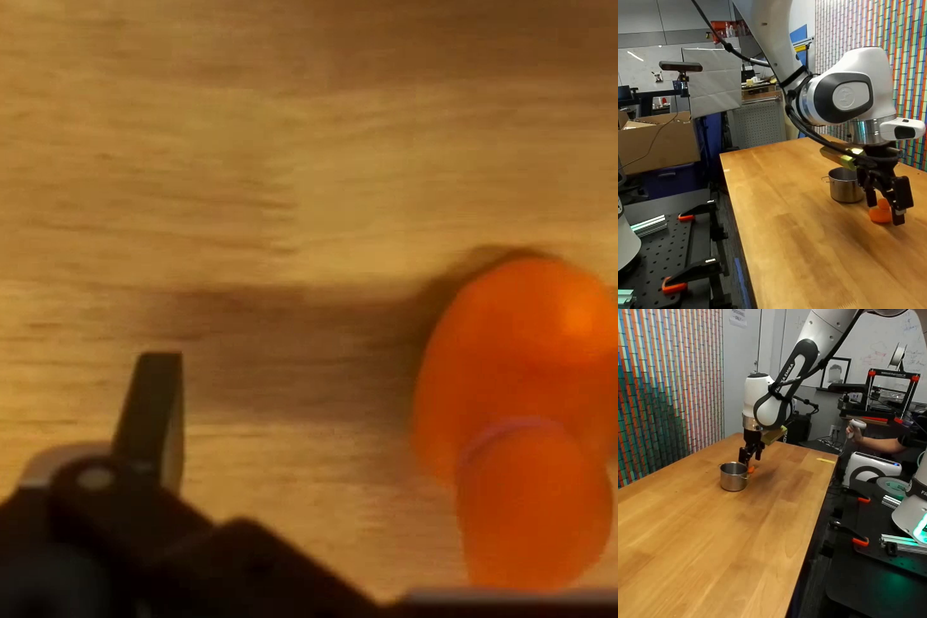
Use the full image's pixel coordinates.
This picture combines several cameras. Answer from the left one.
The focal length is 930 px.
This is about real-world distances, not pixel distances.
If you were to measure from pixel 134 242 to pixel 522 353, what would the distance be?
0.251 ft

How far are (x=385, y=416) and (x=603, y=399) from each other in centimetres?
4.8

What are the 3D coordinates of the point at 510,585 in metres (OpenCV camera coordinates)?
(0.031, 0.043, 0.147)

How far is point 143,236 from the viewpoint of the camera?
181 millimetres

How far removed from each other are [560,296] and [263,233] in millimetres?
56

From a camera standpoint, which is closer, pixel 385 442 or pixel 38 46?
pixel 38 46

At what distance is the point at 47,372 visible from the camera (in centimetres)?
19.6

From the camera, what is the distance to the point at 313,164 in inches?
6.78

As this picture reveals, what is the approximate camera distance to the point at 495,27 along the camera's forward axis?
160mm

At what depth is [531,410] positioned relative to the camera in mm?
157

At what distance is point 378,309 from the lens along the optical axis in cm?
18.4

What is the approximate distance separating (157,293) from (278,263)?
26mm

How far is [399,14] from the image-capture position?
16.0 cm

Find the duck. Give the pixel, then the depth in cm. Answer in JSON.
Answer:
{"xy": [520, 396], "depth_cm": 15.8}

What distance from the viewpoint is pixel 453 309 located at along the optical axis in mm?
170

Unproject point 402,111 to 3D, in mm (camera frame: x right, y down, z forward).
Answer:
(17, -35, 167)

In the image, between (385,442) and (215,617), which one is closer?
(215,617)

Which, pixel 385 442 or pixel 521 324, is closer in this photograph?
pixel 521 324
